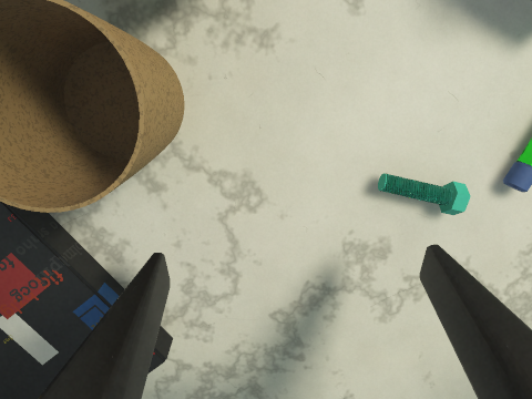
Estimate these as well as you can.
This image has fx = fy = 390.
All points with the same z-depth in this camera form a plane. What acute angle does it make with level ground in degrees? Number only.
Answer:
16
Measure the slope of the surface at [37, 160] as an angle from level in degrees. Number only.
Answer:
89
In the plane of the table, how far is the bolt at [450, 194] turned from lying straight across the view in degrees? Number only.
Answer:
13
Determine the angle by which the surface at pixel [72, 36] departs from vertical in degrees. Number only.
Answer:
2
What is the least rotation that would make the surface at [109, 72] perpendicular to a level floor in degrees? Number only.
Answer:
90
